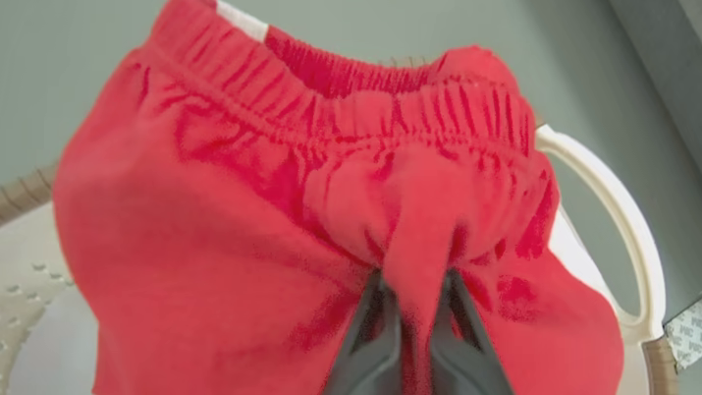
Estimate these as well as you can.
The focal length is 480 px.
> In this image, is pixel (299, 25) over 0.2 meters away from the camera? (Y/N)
Y
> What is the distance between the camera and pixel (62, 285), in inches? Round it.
about 10 inches
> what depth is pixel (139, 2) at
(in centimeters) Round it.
about 40 centimeters
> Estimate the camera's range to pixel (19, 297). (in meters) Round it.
about 0.23 meters
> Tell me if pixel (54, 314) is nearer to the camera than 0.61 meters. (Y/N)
Y
